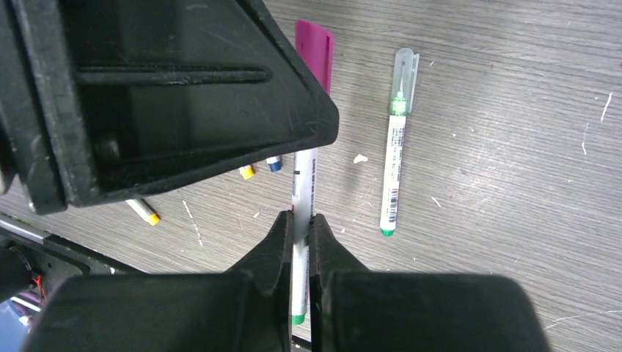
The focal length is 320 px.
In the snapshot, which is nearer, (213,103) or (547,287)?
(213,103)

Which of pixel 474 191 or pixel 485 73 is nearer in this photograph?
pixel 485 73

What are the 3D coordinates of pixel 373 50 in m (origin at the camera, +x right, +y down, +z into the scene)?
(0.046, -0.090, 0.219)

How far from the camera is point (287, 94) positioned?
3.77 inches

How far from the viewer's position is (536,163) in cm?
21.1

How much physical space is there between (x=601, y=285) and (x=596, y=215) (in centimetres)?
5.3

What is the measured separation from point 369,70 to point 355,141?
0.169 ft

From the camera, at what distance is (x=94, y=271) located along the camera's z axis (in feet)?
1.209

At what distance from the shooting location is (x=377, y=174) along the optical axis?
0.244 metres

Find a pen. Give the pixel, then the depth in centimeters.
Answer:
(304, 172), 13.2 centimeters

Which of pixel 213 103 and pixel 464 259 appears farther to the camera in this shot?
pixel 464 259

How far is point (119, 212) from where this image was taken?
33.3 cm

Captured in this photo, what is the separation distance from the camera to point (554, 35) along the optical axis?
7.44 inches

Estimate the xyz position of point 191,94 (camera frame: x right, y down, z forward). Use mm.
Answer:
(-28, -21, 77)

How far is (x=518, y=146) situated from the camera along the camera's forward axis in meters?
0.211

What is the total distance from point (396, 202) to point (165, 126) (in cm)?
19.3

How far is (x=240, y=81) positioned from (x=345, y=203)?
0.186 metres

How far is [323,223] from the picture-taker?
0.123 m
